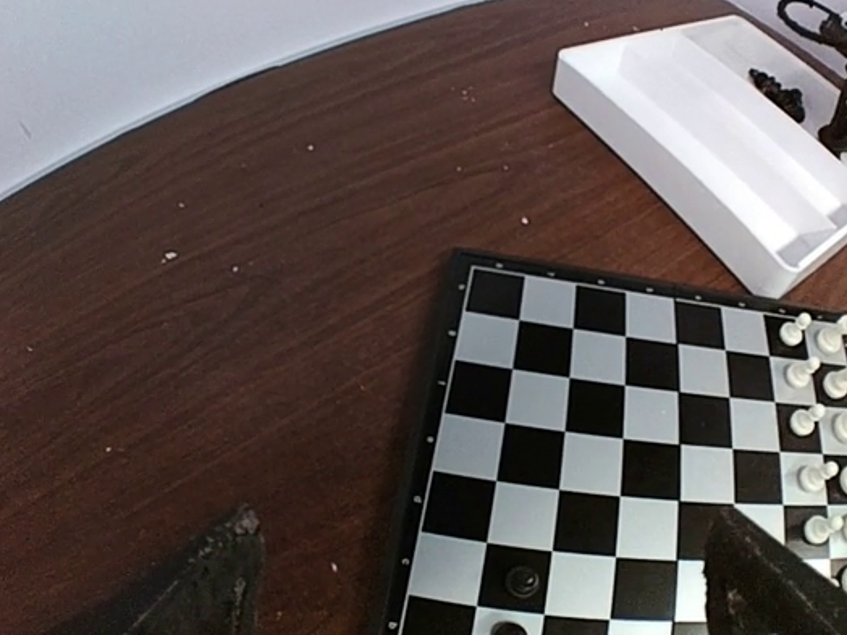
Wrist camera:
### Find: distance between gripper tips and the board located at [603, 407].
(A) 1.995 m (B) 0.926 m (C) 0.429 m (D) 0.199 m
D

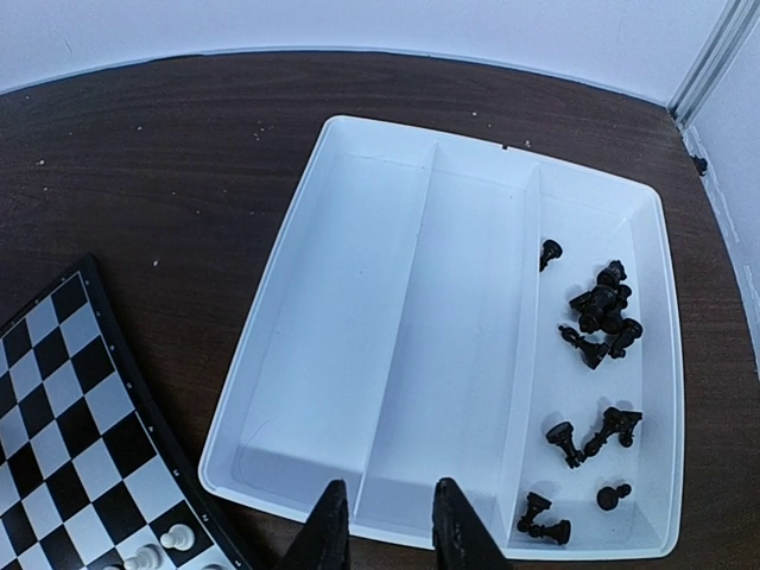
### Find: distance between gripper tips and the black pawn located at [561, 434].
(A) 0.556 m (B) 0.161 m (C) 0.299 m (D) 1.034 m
B

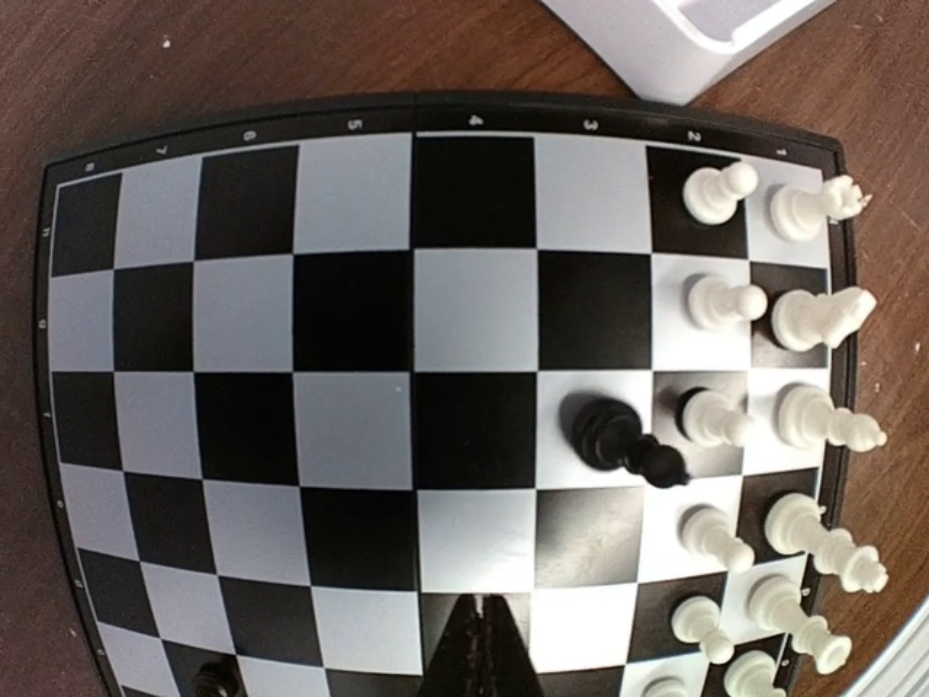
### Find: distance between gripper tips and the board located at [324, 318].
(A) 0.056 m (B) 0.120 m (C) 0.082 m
C

